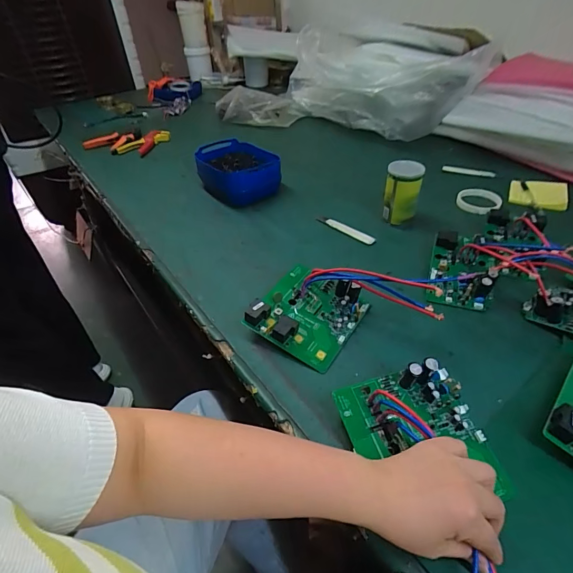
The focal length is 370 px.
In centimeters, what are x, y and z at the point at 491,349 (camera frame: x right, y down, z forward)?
(28.5, 8.8, 52.1)

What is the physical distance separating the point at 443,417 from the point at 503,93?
87.9 cm

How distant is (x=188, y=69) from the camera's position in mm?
1825

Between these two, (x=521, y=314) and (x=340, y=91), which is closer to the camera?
(x=521, y=314)

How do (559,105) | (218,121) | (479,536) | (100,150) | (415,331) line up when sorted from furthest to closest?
(218,121) > (100,150) > (559,105) > (415,331) > (479,536)

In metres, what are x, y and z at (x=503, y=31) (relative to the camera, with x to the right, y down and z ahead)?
(0.571, -0.669, 0.983)

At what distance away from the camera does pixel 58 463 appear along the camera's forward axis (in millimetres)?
236

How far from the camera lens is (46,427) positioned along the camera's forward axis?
24.1cm

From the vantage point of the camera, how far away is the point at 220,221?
79.6 cm

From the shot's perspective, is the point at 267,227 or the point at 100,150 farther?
the point at 100,150

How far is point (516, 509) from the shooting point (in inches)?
14.25

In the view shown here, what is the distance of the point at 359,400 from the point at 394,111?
89.3 centimetres

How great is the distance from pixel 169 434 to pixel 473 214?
72.5 centimetres

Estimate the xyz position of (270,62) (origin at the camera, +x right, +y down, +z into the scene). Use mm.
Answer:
(-66, -947, 1585)

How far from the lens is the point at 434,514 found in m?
0.289

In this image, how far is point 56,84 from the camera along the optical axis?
1.713 metres

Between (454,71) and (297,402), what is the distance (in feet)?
2.839

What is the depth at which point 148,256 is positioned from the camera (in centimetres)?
72.6

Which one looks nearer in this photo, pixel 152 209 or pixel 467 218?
pixel 467 218

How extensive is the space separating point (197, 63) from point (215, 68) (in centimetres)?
8.6

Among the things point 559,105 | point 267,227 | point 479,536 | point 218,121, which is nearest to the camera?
point 479,536

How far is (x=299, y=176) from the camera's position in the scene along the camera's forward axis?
3.346ft

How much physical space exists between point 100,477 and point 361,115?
45.09 inches
